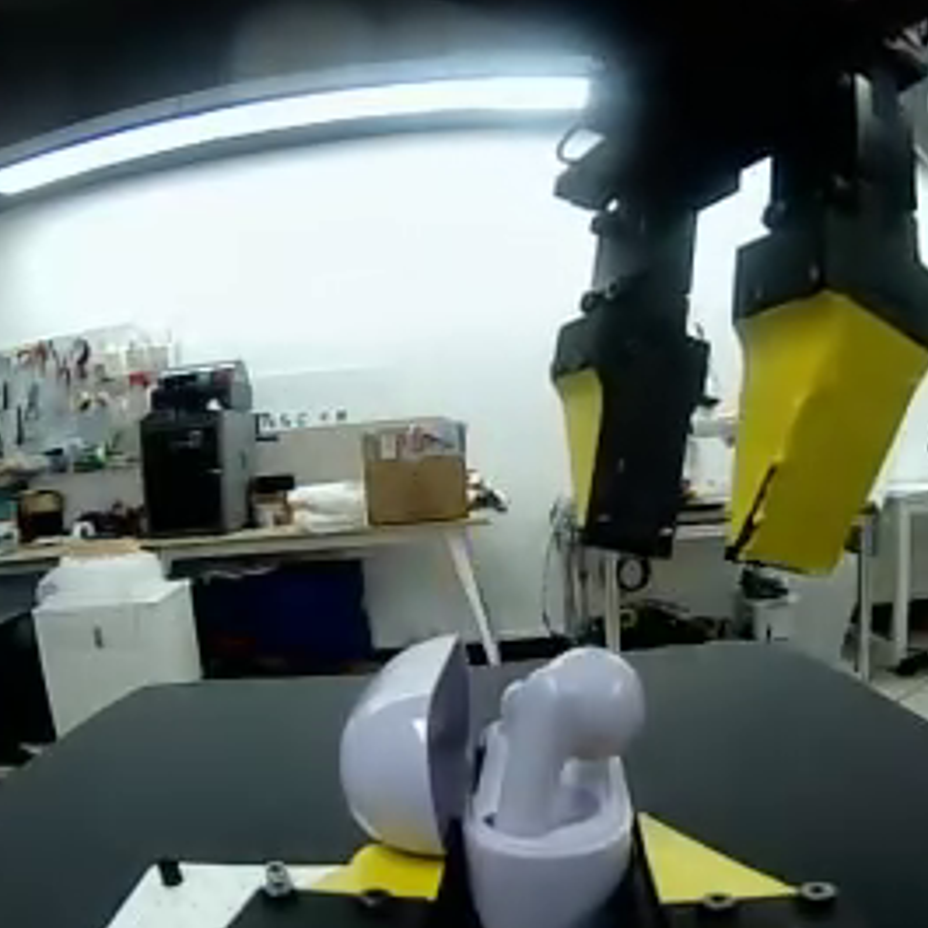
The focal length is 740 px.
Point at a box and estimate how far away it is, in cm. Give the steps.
Location: (411, 460)
Edges: (364, 476), (465, 468)
Span in the image = sqrt((465 - 364)^2 + (476 - 468)^2) = 101 px
Real span ≈ 34.0 cm
Depth = focal length * real span / span in the image = 740 * 34.0 / 101 = 249.1 cm
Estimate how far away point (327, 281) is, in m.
2.968
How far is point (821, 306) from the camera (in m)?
0.093
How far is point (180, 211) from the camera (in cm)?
287.9
